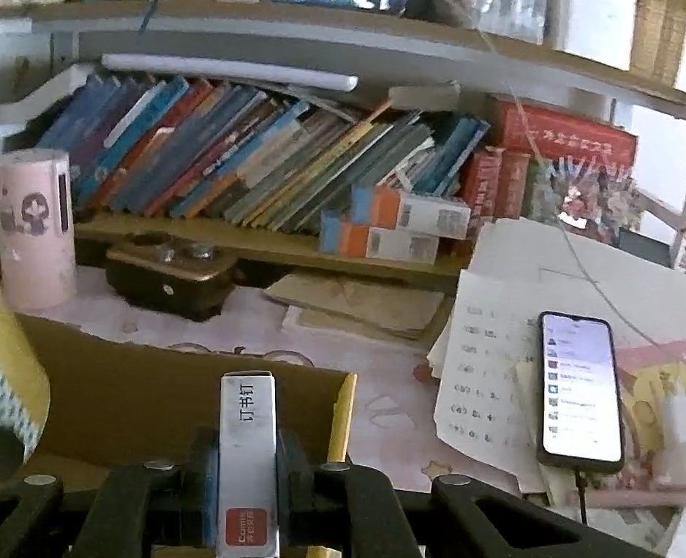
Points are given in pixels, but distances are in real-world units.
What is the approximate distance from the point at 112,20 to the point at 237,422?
0.68 m

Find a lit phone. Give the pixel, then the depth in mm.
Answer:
(578, 387), 425 mm

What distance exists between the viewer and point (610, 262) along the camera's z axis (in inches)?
20.91

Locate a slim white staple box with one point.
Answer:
(247,469)

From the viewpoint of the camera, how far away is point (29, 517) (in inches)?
2.60

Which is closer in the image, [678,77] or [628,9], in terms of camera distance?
[628,9]

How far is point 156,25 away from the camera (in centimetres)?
64.2

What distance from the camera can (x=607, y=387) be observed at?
424 millimetres

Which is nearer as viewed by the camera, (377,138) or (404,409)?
(404,409)

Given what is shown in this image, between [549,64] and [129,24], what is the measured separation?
1.735ft

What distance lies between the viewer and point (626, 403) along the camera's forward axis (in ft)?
1.38

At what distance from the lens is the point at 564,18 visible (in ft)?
1.73

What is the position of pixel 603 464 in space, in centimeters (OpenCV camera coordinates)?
(20.7, 13.6, 37.2)

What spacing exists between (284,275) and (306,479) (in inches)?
22.77

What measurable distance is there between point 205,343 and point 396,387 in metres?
0.19

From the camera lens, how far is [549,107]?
0.71 m

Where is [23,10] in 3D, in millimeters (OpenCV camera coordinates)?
(-371, -340, 528)

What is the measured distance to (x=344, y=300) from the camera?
61.9cm

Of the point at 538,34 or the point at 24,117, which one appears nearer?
the point at 538,34
